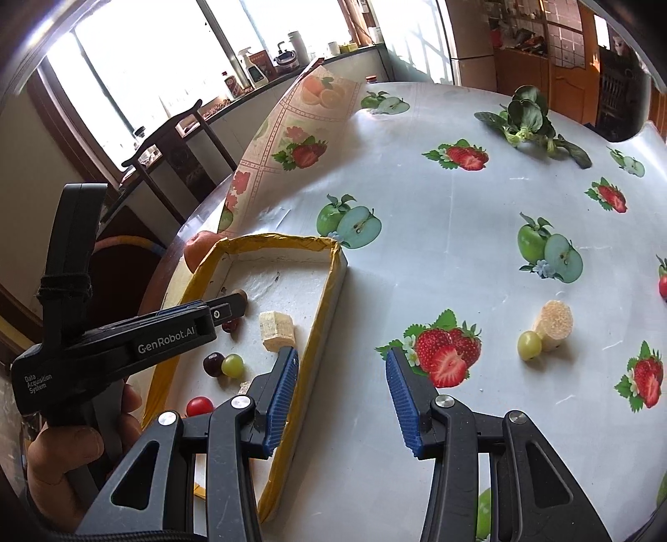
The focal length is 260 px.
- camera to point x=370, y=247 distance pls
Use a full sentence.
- The estimated depth of point x=370, y=247 from the camera is 11.6 in.
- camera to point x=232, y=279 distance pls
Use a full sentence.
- The estimated depth of point x=232, y=279 from the camera is 13.2 in.
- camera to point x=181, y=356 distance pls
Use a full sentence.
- The estimated depth of point x=181, y=356 from the camera is 10.8 in.
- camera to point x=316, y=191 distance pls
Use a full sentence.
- The estimated depth of point x=316, y=191 from the camera is 14.1 in.
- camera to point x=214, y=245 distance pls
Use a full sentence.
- The estimated depth of point x=214, y=245 from the camera is 13.3 in.
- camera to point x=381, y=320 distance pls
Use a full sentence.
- The estimated depth of point x=381, y=320 from the camera is 9.7 in.
